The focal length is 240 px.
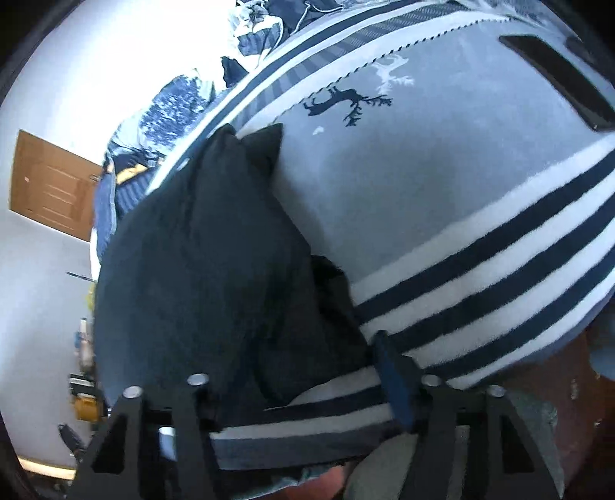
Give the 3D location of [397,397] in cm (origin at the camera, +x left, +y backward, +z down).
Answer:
(-3.2, -7.7, 4.8)

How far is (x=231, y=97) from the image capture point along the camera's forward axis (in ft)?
1.490

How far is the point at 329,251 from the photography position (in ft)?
0.507

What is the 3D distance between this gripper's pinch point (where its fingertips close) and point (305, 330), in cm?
0.7

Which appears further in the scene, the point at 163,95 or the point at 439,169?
the point at 163,95

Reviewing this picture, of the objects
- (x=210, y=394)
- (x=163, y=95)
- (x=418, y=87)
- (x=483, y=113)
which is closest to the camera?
(x=210, y=394)

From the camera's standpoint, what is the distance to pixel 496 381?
0.262 ft

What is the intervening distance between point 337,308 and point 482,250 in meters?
0.088

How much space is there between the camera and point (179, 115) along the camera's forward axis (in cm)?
59.1

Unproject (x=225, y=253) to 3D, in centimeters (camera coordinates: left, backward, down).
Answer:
(5.8, -15.1, -1.2)

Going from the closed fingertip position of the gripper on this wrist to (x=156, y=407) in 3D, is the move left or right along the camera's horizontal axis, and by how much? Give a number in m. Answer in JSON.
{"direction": "left", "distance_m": 0.056}

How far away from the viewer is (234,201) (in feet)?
0.542

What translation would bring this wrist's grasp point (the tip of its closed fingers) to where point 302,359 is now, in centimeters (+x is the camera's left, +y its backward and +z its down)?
(0.6, -0.2, 1.4)

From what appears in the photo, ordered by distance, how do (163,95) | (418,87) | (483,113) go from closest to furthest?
(483,113) < (418,87) < (163,95)

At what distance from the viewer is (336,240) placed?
15.4cm

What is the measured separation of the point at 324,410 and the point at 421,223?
0.425ft

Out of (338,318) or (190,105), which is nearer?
(338,318)

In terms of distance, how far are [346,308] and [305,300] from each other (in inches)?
0.96

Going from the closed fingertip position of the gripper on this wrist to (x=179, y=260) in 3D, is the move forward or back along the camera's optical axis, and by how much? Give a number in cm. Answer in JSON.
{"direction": "forward", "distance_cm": 3.3}

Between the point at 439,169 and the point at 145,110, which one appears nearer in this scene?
the point at 439,169

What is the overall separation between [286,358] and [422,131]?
0.179 metres

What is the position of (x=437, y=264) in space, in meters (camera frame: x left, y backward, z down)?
(-0.067, -0.113, -0.004)

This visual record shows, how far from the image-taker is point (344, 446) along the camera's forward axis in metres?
0.125

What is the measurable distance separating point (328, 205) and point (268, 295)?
7.7cm

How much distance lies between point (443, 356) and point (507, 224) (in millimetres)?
79

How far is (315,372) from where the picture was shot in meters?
0.129

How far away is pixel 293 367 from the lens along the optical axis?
0.131 metres
